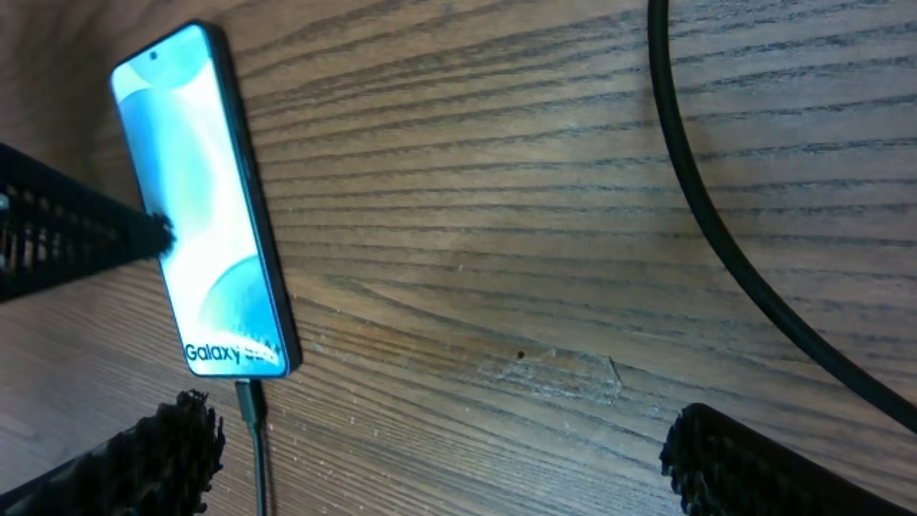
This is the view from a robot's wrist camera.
- can u tell if the phone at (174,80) is left or right of gripper
- Left
- For the gripper to line up with the phone, what vertical move in the tool frame is needed?
- Up 0.057 meters
- Would the gripper still be short of the phone after advancing 0.06 meters in the direction it points? True or false?
- True
